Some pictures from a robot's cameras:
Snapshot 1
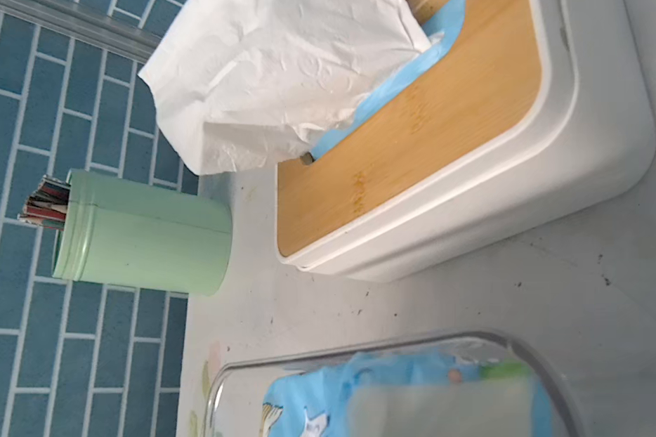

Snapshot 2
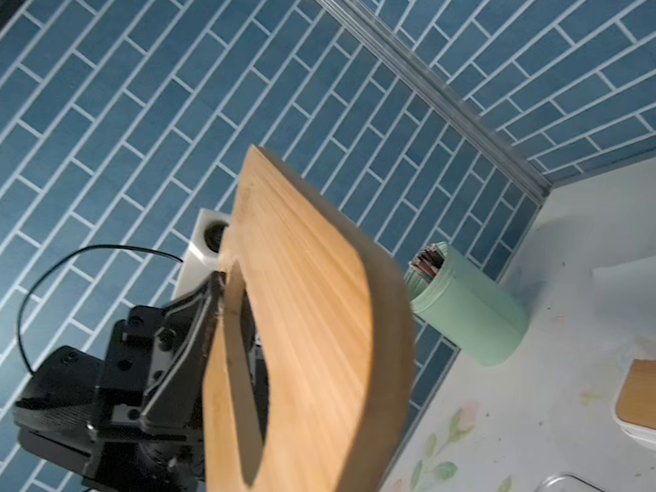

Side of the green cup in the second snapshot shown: right.
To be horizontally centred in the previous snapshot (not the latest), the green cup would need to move right.
